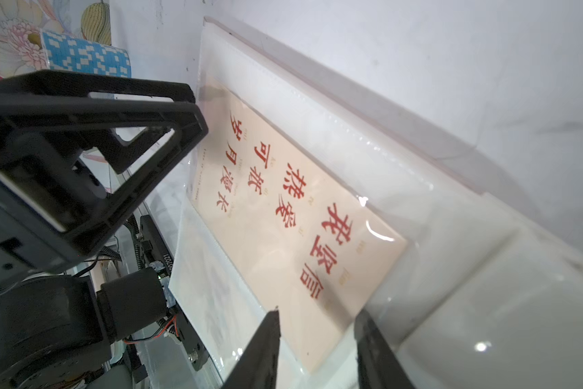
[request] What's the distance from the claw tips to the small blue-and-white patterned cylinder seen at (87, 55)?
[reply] It measures 33.1 centimetres.
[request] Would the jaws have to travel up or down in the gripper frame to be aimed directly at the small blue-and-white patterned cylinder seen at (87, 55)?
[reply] Shift up.
